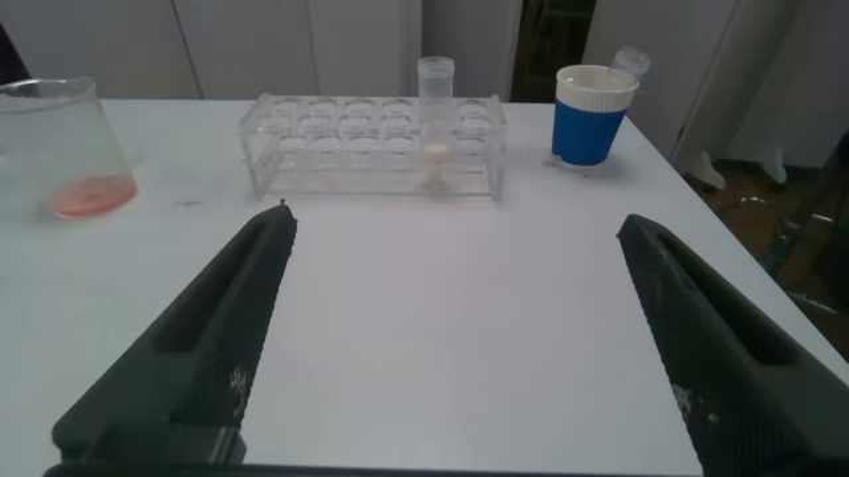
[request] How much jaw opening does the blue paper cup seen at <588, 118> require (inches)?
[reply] Around 2.5 in.
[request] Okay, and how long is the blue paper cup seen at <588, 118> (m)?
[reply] Around 0.103 m.
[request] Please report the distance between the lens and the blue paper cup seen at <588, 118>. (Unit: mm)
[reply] Around 414 mm.
